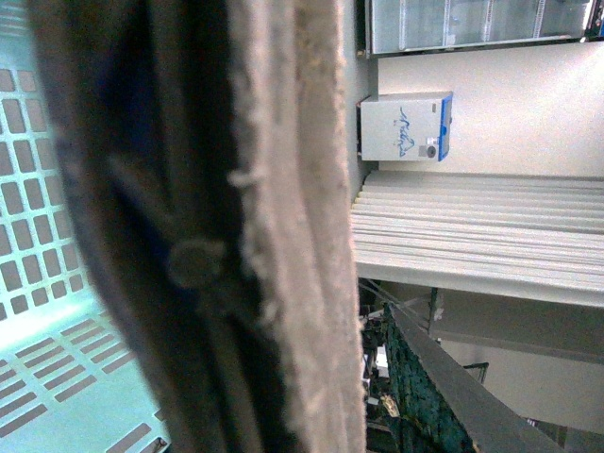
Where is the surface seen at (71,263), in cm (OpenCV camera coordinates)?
(-18.5, 2.6, 30.0)

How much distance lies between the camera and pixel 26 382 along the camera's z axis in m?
0.260

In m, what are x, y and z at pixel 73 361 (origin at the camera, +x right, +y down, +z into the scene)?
(-0.168, 0.096, 0.275)

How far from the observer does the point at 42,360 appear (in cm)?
27.6

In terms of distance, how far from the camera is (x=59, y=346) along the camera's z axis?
0.943 ft

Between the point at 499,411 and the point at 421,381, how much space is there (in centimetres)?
1.4

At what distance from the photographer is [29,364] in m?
0.273

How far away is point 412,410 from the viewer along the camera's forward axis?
0.257 feet

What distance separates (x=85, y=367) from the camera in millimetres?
270

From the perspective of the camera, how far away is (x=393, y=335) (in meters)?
0.087

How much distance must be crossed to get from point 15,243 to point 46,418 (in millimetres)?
122

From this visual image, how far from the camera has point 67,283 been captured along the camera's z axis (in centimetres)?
30.3

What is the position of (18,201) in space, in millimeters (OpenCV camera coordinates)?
(-200, -22, 263)

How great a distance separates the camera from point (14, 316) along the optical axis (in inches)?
10.86
